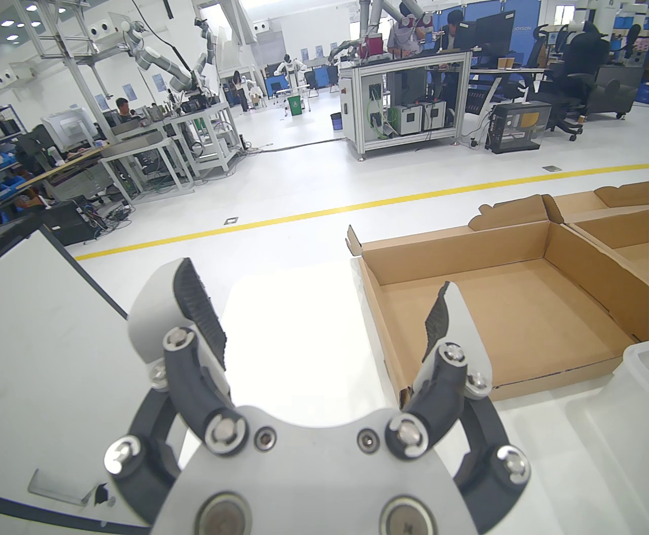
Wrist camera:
Identify the one closer to the camera: pixel (x=170, y=284) or pixel (x=317, y=90).
pixel (x=170, y=284)
how far past pixel (x=513, y=346) is pixel (x=548, y=168), depth-wise
approximately 1.77 m
how far between pixel (x=548, y=168) and pixel (x=317, y=90)
approximately 5.65 m
